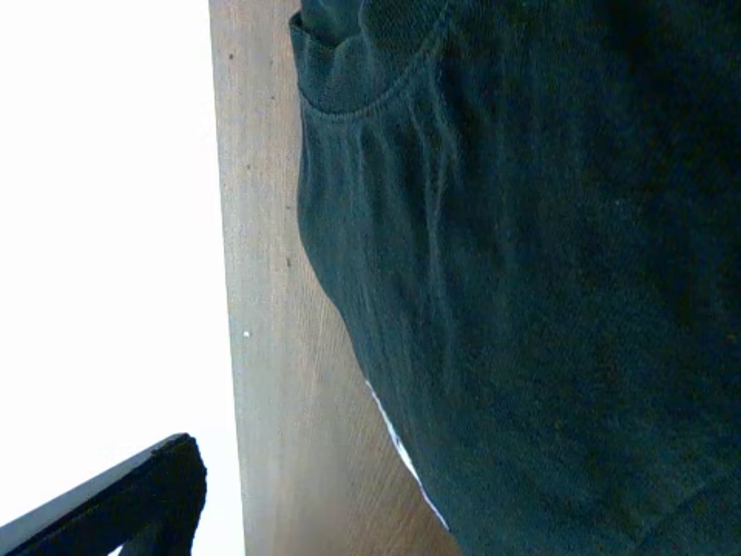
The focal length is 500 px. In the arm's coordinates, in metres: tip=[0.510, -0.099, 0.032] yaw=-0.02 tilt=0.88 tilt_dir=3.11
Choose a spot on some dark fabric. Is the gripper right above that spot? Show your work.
Dark fabric: pixel (616, 263)
Where the gripper would land: (472, 441)
Offset right in the image ~ 0.022 m
Offset up in the image ~ 0.043 m
Image right, in the arm's axes = (cos(yaw), sin(yaw)) = (cos(-0.02), sin(-0.02)) = (1.000, -0.020)
Image up, in the arm's axes = (-sin(yaw), cos(yaw)) = (0.020, 1.000)
Move = offset right * image right + offset up * image up = 0.022 * (1.000, -0.020) + 0.043 * (0.020, 1.000) = (0.023, 0.043) m
Target = tip + move = (0.510, -0.099) + (0.023, 0.043) = (0.533, -0.056) m
Distance to move = sqrt(0.023**2 + 0.043**2) = 0.049 m
Lined up (within 0.02 m)? 0.049 >= 0.02, so no
